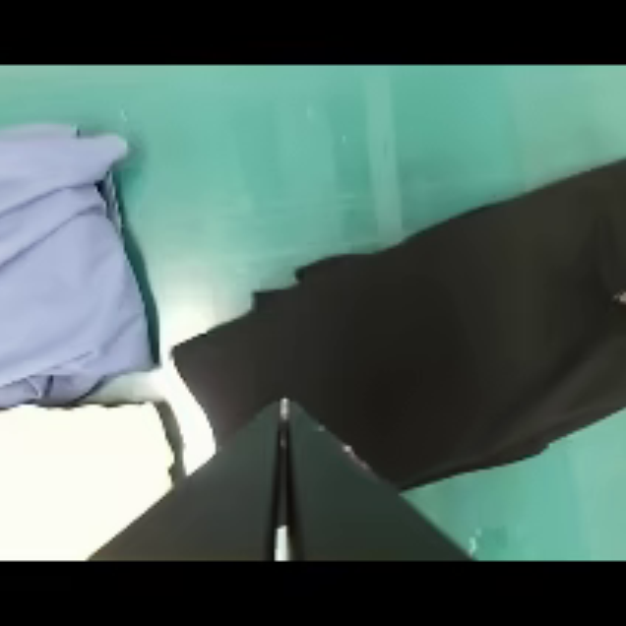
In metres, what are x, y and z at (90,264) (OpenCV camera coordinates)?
(-0.129, -0.028, 0.407)

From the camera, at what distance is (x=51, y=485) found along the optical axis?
1.416 ft

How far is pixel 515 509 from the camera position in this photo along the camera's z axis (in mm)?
452

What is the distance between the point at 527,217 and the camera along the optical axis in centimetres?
45.0

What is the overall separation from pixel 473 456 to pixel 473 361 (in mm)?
58

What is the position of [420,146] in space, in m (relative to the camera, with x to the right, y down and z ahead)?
(0.069, -0.108, 0.462)

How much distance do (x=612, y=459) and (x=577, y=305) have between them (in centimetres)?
10.0

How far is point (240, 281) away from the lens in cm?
45.8

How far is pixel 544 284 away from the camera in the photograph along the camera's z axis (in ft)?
1.46

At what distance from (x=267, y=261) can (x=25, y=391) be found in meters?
0.17

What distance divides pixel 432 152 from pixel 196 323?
0.19 metres

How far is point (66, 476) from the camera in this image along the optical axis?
1.417 ft

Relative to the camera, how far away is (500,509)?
45.1 centimetres

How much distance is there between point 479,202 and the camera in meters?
0.46

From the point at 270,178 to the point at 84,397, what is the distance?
185 millimetres

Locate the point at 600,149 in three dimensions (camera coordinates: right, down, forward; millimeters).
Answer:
(183, -105, 462)

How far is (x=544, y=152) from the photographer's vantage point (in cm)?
46.1

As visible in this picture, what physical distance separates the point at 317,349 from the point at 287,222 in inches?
3.37
